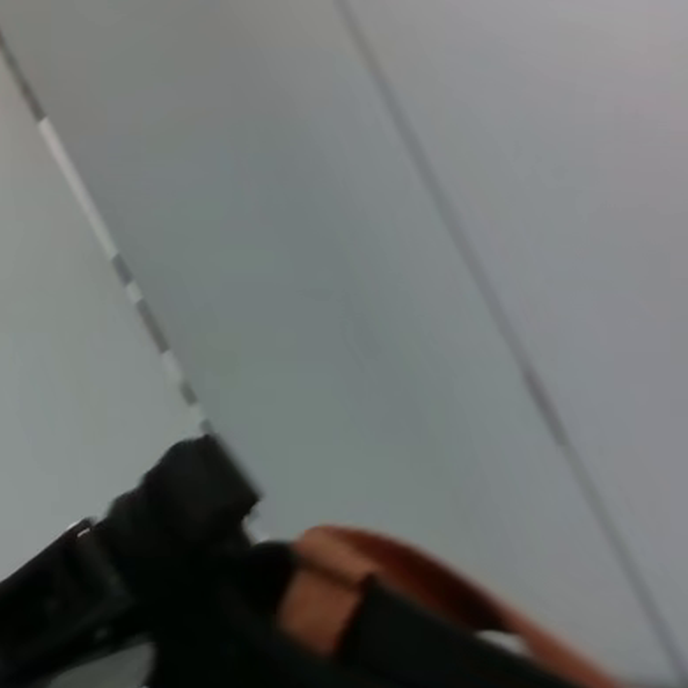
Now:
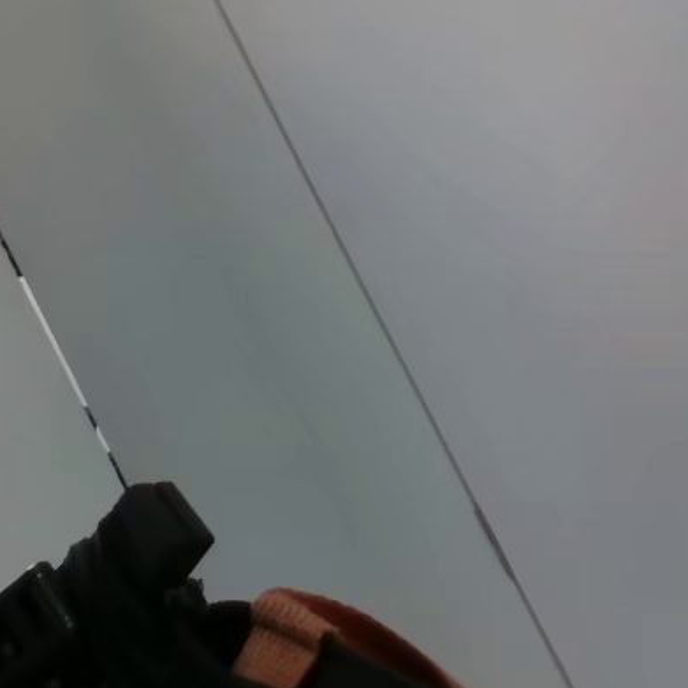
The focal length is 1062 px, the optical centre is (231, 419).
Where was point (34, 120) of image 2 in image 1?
out of view
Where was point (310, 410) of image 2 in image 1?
[352, 268]
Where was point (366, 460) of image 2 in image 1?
[411, 320]
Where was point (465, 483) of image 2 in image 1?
[515, 346]
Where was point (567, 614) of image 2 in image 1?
[617, 482]
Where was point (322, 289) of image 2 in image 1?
[368, 137]
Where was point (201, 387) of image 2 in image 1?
[237, 241]
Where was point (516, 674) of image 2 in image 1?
[560, 539]
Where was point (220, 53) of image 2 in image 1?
out of view
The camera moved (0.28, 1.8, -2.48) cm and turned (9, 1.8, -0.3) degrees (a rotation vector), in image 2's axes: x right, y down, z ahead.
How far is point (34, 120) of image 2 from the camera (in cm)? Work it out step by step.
Same point in image 1: out of view, so can't triangulate
Depth by eye ≈ 88.0 cm
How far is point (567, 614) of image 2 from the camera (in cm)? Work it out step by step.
Same point in image 1: (617, 482)
Lens distortion: small
Corrected for the turn = (617, 482) rotated by (-9, -1.8, 0.3) degrees = (587, 653)
Parallax in y = 653 - 614 = 39 px
Pixels from centre = 653 - 419 = 234 px
Depth = (focal length · move down - pixels from centre · move ahead) / parallax = (1062 · 1.8 - 234 · (-2.48)) / 39 = (1911.6 - (-580.32)) / 39 = 2491.92 / 39 = 63.9 cm
